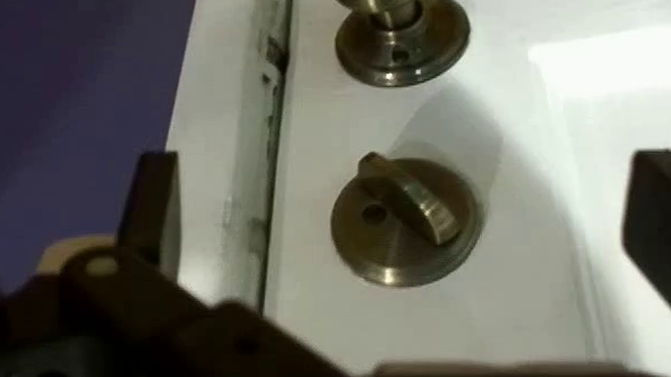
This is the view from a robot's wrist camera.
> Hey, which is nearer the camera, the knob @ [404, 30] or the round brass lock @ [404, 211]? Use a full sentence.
Comparing the knob @ [404, 30] with the round brass lock @ [404, 211], the nearer to the camera is the round brass lock.
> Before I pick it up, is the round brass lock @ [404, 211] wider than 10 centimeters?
No
